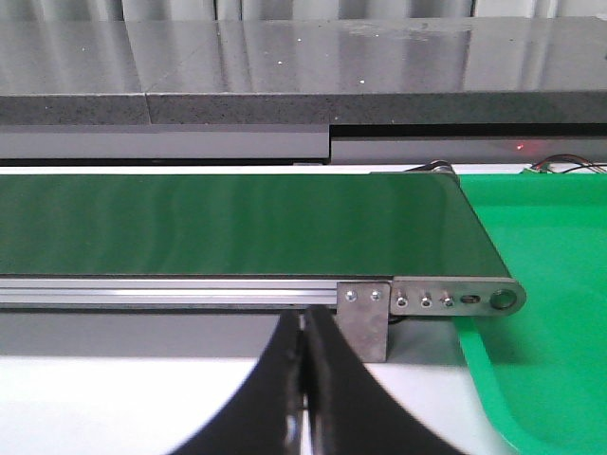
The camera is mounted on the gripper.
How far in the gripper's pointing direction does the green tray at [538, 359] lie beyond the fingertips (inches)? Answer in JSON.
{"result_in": 6.6}
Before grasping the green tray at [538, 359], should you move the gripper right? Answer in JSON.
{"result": true}
